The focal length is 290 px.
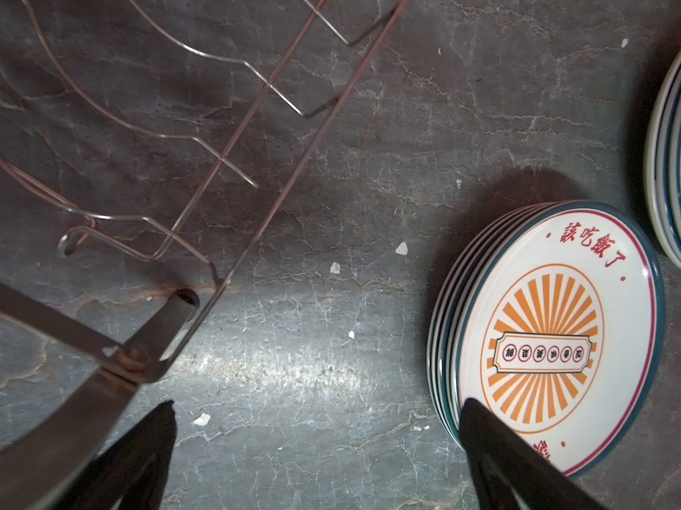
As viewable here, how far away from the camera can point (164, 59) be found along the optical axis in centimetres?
13.9

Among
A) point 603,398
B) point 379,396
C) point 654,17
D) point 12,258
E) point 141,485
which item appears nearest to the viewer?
point 141,485

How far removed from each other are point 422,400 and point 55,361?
22.6 centimetres

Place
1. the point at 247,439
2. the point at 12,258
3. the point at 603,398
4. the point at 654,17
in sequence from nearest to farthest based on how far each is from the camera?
the point at 12,258
the point at 247,439
the point at 603,398
the point at 654,17

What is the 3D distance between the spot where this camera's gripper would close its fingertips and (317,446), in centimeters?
12.0

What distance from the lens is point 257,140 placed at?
0.520 ft

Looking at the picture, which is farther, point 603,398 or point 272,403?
point 603,398

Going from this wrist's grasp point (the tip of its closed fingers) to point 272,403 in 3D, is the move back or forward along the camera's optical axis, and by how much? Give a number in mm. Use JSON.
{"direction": "forward", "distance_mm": 84}

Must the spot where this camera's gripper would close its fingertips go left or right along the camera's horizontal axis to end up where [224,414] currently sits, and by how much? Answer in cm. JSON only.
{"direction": "left", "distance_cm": 6.2}

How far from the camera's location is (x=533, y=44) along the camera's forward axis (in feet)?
0.70

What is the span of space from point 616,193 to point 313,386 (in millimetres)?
288

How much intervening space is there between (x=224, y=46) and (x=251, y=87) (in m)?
0.02

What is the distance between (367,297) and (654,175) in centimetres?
23.3

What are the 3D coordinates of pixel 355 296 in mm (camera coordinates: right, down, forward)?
(9, 25, 189)

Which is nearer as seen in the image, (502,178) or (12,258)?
(12,258)

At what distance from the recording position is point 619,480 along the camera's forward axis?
0.31 metres

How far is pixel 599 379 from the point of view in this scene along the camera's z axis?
23.1 cm

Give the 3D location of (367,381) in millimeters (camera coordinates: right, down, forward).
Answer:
(18, 81, 199)

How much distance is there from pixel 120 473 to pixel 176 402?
0.11 metres

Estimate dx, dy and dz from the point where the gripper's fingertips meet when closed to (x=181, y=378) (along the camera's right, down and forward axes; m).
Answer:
(-0.083, 0.016, 0.064)

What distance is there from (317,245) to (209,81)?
10.2 cm

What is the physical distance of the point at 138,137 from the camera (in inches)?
5.46

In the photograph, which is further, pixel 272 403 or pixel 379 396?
pixel 379 396

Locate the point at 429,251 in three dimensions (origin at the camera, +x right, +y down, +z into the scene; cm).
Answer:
(6.1, -0.2, 20.5)

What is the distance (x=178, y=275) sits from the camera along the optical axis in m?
0.15

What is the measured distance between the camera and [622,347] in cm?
23.1

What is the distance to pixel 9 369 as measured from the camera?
130 millimetres
